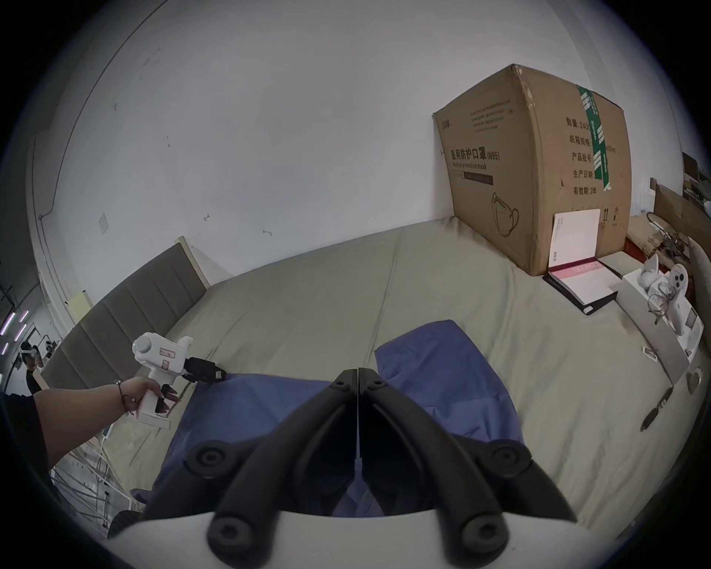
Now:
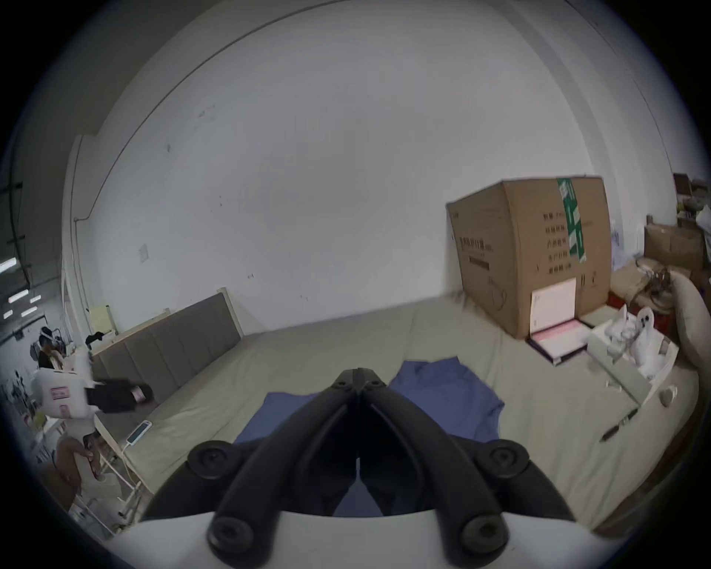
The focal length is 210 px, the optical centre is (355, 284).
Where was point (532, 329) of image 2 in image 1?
[551, 263]
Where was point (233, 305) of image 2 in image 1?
[193, 254]
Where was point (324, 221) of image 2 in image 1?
[283, 140]
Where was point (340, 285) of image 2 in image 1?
[306, 213]
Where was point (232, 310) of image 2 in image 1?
[193, 260]
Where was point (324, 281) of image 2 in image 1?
[287, 210]
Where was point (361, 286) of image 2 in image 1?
[332, 213]
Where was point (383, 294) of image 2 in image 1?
[359, 220]
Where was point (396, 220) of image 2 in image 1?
[371, 132]
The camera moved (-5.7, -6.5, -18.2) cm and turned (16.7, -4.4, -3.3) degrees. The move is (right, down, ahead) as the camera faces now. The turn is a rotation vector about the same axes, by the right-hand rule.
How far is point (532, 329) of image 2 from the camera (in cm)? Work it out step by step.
In image 1: (551, 263)
Lens distortion: too large to triangulate
Estimated depth ≈ 50.8 cm
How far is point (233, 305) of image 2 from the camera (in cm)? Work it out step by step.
In image 1: (193, 254)
Lens distortion: too large to triangulate
Estimated depth ≈ 136.2 cm
